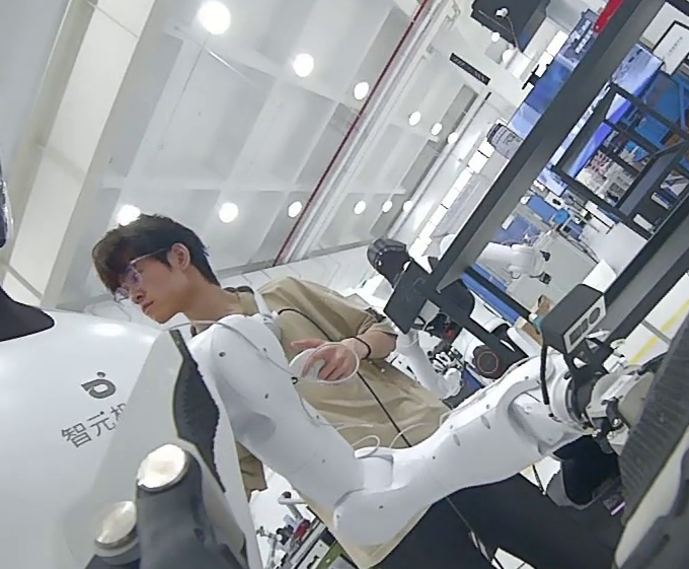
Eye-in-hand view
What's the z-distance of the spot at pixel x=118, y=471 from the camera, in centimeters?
9.7 centimeters.
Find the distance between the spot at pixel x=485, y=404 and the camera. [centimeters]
61.6 centimeters.
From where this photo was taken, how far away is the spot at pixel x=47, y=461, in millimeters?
321 millimeters.
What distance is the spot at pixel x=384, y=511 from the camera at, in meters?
0.671 meters.
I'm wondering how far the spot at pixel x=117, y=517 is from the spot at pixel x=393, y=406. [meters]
0.951 meters.
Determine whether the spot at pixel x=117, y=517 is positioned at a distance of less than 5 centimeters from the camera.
Nope.
